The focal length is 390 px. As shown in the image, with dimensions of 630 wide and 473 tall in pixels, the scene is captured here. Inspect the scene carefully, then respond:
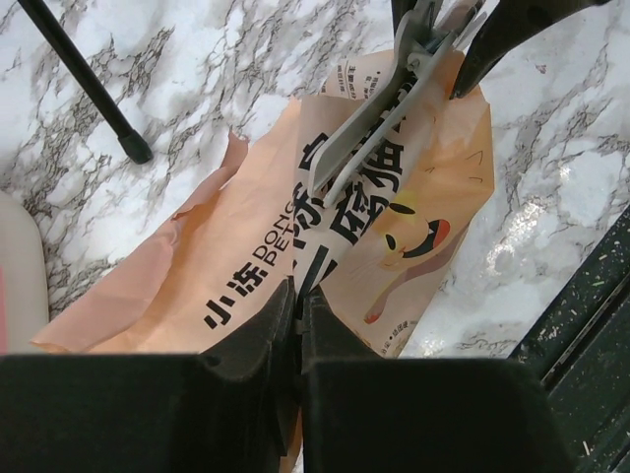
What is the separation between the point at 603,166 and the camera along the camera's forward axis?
10.94 inches

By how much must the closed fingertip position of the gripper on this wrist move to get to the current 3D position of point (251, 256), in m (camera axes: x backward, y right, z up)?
(-0.037, -0.026, 0.011)

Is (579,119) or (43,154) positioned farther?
(43,154)

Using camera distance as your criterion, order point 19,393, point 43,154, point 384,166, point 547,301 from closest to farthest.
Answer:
point 19,393 < point 384,166 < point 547,301 < point 43,154

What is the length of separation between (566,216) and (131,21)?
0.391 metres

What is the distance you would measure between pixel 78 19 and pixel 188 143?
0.526 feet

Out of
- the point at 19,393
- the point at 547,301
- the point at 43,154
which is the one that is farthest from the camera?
the point at 43,154

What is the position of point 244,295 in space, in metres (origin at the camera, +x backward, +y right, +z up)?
(-0.177, -0.034, -0.025)

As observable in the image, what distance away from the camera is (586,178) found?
279mm

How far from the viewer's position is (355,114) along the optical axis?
0.146m

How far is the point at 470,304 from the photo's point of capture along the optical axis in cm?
28.4

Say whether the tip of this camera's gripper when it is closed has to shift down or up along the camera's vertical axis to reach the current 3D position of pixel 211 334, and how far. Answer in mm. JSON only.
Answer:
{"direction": "down", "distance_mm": 23}

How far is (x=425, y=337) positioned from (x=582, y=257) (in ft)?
0.414

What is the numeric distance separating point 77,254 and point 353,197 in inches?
11.20

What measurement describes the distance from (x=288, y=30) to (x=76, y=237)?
0.825 ft

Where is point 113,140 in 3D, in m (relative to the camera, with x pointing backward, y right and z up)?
(-0.330, -0.176, 0.087)

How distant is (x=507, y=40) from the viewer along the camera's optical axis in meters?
0.127

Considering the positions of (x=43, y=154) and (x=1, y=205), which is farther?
(x=43, y=154)

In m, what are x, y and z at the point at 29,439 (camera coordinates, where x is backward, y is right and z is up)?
(-0.030, -0.023, -0.016)

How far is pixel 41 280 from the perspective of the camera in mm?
317

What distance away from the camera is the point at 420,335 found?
0.942ft

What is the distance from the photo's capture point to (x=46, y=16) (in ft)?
0.796

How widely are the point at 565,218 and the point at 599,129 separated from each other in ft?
0.230

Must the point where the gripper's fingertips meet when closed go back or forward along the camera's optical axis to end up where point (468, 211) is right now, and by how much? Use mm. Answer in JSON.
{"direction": "forward", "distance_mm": 68}

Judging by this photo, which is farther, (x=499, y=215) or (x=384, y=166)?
(x=499, y=215)

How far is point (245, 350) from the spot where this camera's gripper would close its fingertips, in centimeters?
6.8

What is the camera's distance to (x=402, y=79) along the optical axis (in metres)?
0.162
